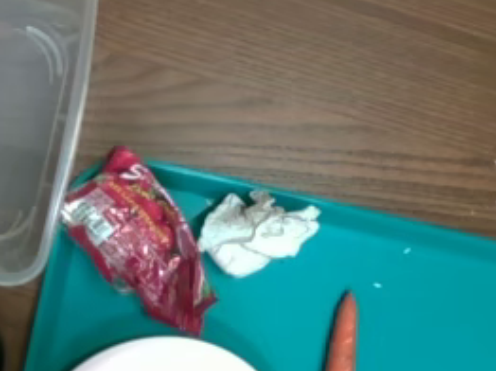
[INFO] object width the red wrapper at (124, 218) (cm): 6.5
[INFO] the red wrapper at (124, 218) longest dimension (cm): 11.7
